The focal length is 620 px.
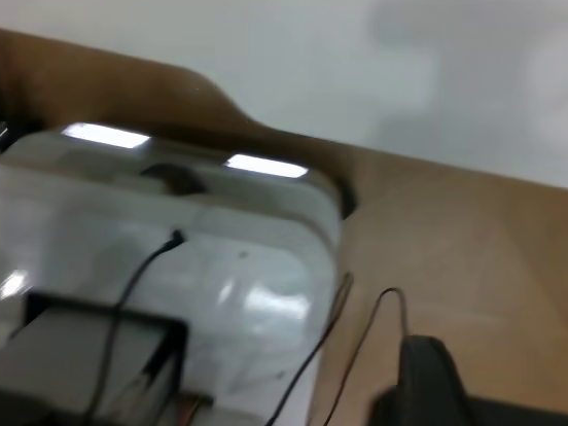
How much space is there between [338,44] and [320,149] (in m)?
0.669

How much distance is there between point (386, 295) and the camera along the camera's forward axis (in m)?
1.109

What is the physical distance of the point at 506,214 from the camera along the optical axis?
104.8cm

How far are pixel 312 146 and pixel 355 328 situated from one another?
1.126 ft

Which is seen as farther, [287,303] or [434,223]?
[434,223]

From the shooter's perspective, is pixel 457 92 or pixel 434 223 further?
pixel 434 223

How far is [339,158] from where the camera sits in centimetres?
104.5

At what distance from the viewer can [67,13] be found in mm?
383

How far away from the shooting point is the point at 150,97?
966 mm

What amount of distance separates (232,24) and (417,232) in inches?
29.74

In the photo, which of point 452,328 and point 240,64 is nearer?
point 240,64

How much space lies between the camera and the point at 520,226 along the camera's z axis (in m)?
1.052

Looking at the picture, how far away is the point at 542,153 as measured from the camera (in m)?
0.380

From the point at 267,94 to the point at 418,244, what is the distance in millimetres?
743

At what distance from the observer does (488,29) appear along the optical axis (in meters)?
0.362

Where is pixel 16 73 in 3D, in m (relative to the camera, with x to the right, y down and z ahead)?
(-0.413, -0.216, 0.971)

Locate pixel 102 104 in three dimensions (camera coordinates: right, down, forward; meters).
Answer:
(-0.283, -0.169, 0.975)

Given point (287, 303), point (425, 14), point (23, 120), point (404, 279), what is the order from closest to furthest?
point (425, 14)
point (287, 303)
point (23, 120)
point (404, 279)

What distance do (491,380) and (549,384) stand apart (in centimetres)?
10.1

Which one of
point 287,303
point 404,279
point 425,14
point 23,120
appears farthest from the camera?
point 404,279

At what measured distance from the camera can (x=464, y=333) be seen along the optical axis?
3.660 feet

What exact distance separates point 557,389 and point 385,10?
3.199ft

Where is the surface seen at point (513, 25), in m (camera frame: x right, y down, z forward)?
(0.131, -0.107, 0.361)
